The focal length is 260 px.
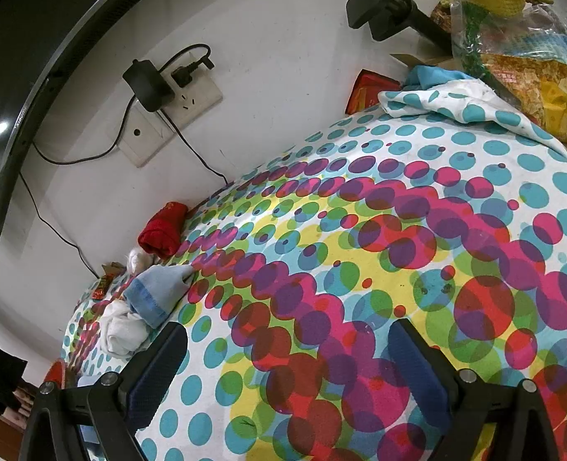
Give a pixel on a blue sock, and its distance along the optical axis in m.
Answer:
[159,290], 0.216 m

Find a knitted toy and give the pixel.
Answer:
(497, 0)

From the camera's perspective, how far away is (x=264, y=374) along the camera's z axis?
13.5 cm

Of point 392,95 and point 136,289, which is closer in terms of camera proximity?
point 136,289

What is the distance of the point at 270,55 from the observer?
0.279 m

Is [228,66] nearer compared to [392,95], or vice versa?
[392,95]

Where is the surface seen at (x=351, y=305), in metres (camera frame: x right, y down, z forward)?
(0.039, 0.042, 0.137)

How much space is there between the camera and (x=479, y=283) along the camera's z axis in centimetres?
10.0

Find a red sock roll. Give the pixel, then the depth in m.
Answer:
[163,230], 0.317 m

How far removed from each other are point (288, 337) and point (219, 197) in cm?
27.2

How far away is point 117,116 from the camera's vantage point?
29.2 centimetres

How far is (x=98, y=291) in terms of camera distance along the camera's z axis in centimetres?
41.6

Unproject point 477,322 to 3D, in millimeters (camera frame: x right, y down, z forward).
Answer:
(91, 41, 88)

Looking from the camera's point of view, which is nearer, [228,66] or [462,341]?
[462,341]

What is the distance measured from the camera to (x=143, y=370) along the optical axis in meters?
0.069

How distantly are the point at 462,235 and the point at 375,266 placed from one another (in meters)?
0.058

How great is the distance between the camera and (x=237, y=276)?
0.216m

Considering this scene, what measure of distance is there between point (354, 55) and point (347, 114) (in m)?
0.091

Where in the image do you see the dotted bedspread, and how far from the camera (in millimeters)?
(371, 281), 140 millimeters

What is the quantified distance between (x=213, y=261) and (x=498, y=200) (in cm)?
25.7

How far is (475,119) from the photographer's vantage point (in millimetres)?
166
